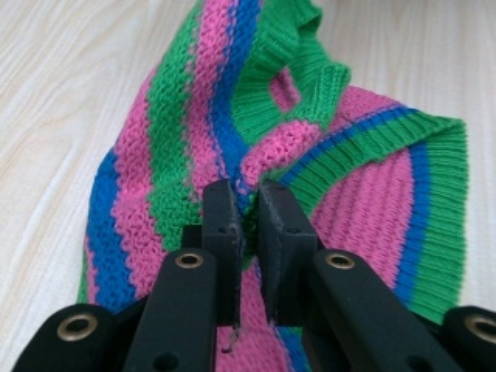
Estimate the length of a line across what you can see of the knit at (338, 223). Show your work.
Actual span: about 13.3 cm
Endpoints: (128, 117), (460, 285)
Span in pixels = sqrt((460 - 128)^2 + (285 - 117)^2) = 372 px
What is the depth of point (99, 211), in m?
0.115
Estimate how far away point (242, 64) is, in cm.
12.7
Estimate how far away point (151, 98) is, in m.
0.114
